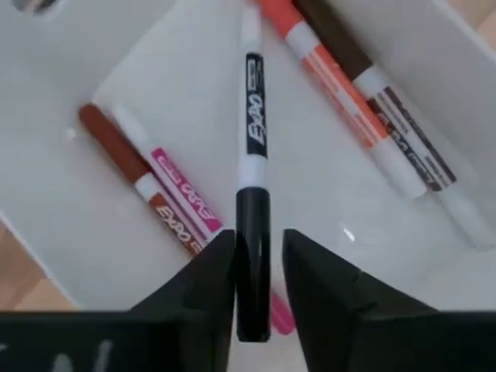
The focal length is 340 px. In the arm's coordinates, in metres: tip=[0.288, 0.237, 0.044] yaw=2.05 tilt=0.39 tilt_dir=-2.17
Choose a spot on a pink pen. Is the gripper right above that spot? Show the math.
Pink pen: at (177, 191)
Where the gripper would land: (262, 247)
Error right in the image ≈ -0.043 m
Error up in the image ≈ 0.018 m
Image right, in the arm's axes = (cos(yaw), sin(yaw)) = (cos(2.05), sin(2.05)) = (-0.461, 0.887)
Image up, in the arm's axes = (-sin(yaw), cos(yaw)) = (-0.887, -0.461)
Move = error right × image right + error up × image up = -0.043 × (-0.461, 0.887) + 0.018 × (-0.887, -0.461) = (0.004, -0.046) m
New position = tip + move = (0.288, 0.237) + (0.004, -0.046) = (0.292, 0.191) m
Length of the move = √(0.004² + (-0.046)²) = 0.046 m
Lined up (within 0.02 m)? 0.046 ≥ 0.02, so no
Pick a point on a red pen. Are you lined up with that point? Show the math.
Red pen: at (130, 169)
Where the gripper would land: (262, 247)
Error right in the image ≈ -0.064 m
Error up in the image ≈ 0.028 m
Image right, in the arm's axes = (cos(yaw), sin(yaw)) = (cos(2.05), sin(2.05)) = (-0.461, 0.887)
Image up, in the arm's axes = (-sin(yaw), cos(yaw)) = (-0.887, -0.461)
Move = error right × image right + error up × image up = -0.064 × (-0.461, 0.887) + 0.028 × (-0.887, -0.461) = (0.005, -0.070) m
New position = tip + move = (0.288, 0.237) + (0.005, -0.070) = (0.293, 0.167) m
Length of the move = √(0.005² + (-0.070)²) = 0.070 m
Lined up (within 0.02 m)? 0.070 ≥ 0.02, so no
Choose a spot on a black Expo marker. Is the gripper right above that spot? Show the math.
Black Expo marker: at (253, 196)
Where the gripper would land: (262, 247)
Error right in the image ≈ -0.001 m
Error up in the image ≈ 0.017 m
Image right, in the arm's axes = (cos(yaw), sin(yaw)) = (cos(2.05), sin(2.05)) = (-0.461, 0.887)
Image up, in the arm's axes = (-sin(yaw), cos(yaw)) = (-0.887, -0.461)
Move = error right × image right + error up × image up = -0.001 × (-0.461, 0.887) + 0.017 × (-0.887, -0.461) = (-0.015, -0.009) m
New position = tip + move = (0.288, 0.237) + (-0.015, -0.009) = (0.273, 0.228) m
Length of the move = √((-0.015)² + (-0.009)²) = 0.017 m
Lined up (within 0.02 m)? 0.017 < 0.02, so yes
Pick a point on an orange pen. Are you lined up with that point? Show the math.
Orange pen: at (337, 93)
Where the gripper would land: (262, 247)
Error right in the image ≈ 0.028 m
Error up in the image ≈ 0.061 m
Image right, in the arm's axes = (cos(yaw), sin(yaw)) = (cos(2.05), sin(2.05)) = (-0.461, 0.887)
Image up, in the arm's axes = (-sin(yaw), cos(yaw)) = (-0.887, -0.461)
Move = error right × image right + error up × image up = 0.028 × (-0.461, 0.887) + 0.061 × (-0.887, -0.461) = (-0.067, -0.003) m
New position = tip + move = (0.288, 0.237) + (-0.067, -0.003) = (0.221, 0.234) m
Length of the move = √((-0.067)² + (-0.003)²) = 0.067 m
Lined up (within 0.02 m)? 0.067 ≥ 0.02, so no
